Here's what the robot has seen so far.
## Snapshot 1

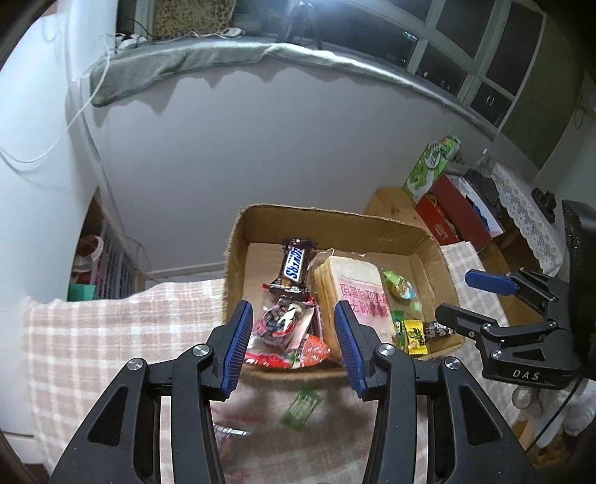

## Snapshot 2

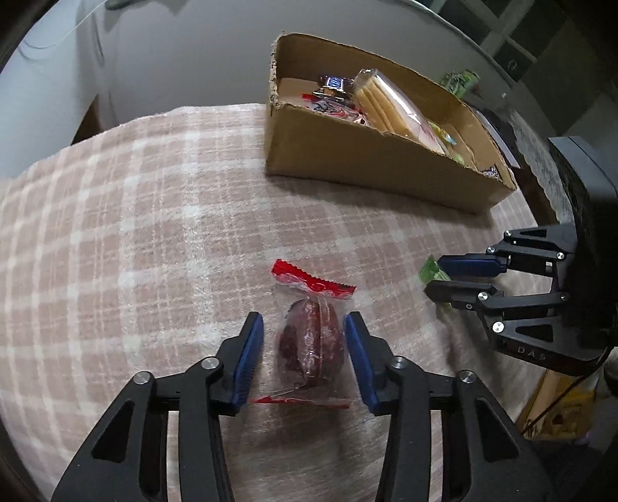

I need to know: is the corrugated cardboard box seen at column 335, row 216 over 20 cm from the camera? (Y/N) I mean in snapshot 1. Y.
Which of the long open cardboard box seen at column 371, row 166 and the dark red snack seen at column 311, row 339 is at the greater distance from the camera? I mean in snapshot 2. The long open cardboard box is further.
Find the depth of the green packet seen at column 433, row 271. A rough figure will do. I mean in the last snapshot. Roughly 16 cm.
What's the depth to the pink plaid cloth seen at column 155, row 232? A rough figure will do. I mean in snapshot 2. 13 cm, roughly.
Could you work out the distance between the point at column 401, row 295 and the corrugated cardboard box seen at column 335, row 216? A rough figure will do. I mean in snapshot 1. My estimate is 12 cm.
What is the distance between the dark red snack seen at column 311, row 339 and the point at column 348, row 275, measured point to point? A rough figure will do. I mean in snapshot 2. Straight line: 6 cm.
